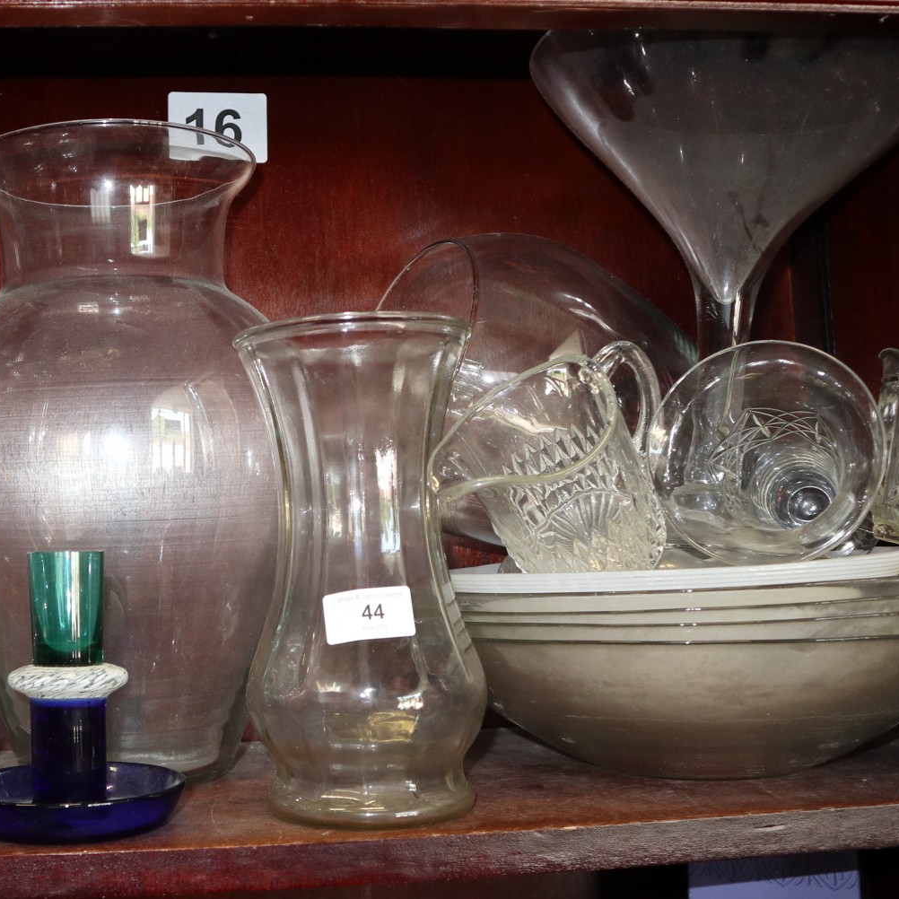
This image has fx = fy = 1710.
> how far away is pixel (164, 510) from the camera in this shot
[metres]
approximately 0.795 m
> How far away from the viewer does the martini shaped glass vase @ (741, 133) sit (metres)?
approximately 0.888 m
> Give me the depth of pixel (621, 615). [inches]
approximately 29.7 in
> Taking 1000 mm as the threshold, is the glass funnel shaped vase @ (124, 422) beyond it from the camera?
no
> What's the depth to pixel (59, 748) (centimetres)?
approximately 71.1 cm
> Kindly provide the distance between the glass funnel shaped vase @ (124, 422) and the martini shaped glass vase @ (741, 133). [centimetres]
approximately 36.3 cm
